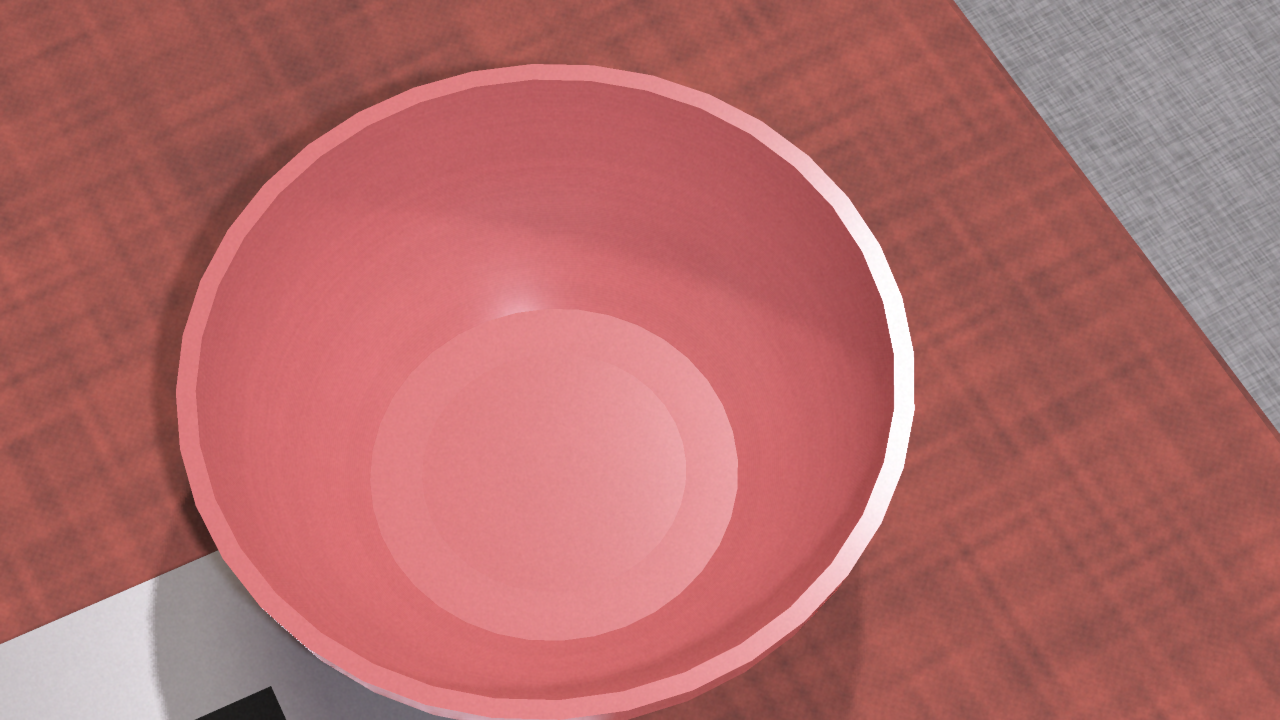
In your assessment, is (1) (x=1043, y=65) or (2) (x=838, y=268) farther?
(1) (x=1043, y=65)

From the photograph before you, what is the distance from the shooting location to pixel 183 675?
18.13 inches

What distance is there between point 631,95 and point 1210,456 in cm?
11.2

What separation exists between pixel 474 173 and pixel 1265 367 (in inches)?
31.45

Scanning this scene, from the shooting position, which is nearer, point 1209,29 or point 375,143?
point 375,143

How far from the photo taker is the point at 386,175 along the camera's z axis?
47.2cm

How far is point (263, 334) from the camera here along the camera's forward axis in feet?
1.52

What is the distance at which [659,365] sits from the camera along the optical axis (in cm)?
48.1

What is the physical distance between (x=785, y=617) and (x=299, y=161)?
0.11 meters

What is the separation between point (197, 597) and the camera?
46.7cm

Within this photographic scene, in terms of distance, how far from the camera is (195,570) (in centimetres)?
46.9

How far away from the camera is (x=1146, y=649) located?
463 millimetres

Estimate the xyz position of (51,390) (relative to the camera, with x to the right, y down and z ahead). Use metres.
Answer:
(-0.099, 0.005, 0.488)

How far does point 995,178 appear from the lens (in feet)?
1.66

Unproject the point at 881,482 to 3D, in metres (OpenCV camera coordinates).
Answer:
(0.036, 0.018, 0.432)

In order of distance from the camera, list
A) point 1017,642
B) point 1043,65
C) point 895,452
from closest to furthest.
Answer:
point 895,452 → point 1017,642 → point 1043,65

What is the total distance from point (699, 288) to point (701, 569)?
48 millimetres
